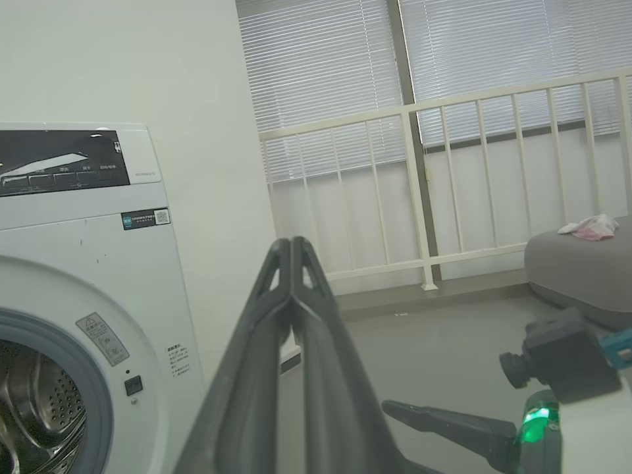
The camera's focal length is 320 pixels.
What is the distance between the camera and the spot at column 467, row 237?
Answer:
approximately 1.785 meters
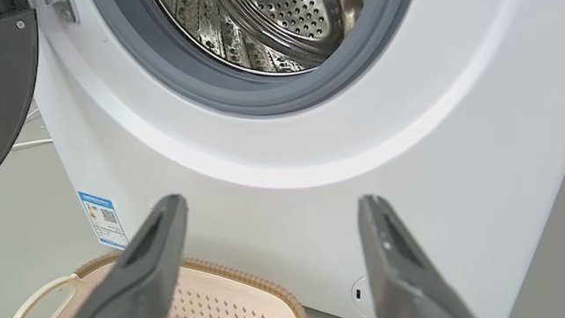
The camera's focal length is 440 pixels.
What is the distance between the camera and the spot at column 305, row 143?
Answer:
approximately 0.461 meters
